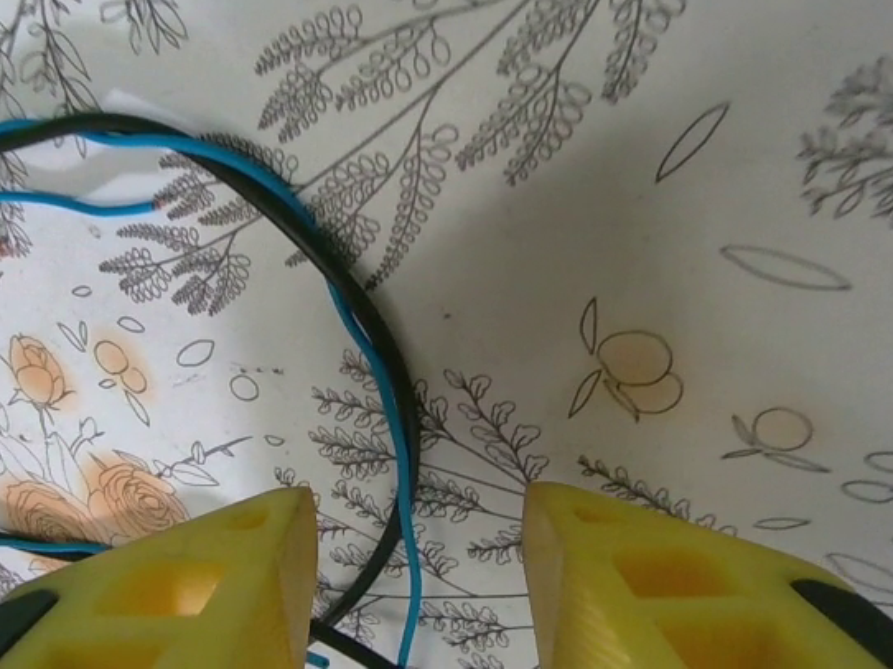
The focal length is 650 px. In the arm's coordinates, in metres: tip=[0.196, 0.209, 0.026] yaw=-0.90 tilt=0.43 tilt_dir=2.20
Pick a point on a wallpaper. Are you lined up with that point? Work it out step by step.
Wallpaper: at (603, 124)
Going straight down, the gripper lands at: (457, 456)
Offset right in the picture ≈ 0.017 m
Offset up in the picture ≈ 0.055 m
Picture right, in the arm's axes = (cos(yaw), sin(yaw)) = (cos(-0.90), sin(-0.90)) = (0.622, -0.783)
Picture up, in the arm's axes = (-sin(yaw), cos(yaw)) = (0.783, 0.622)
Move = offset right × picture right + offset up × picture up = 0.017 × (0.622, -0.783) + 0.055 × (0.783, 0.622) = (0.054, 0.021) m
New position = tip + move = (0.196, 0.209) + (0.054, 0.021) = (0.250, 0.230) m
Distance to move = √(0.054² + 0.021²) = 0.058 m
Lined up (within 0.02 m)? 0.058 ≥ 0.02, so no
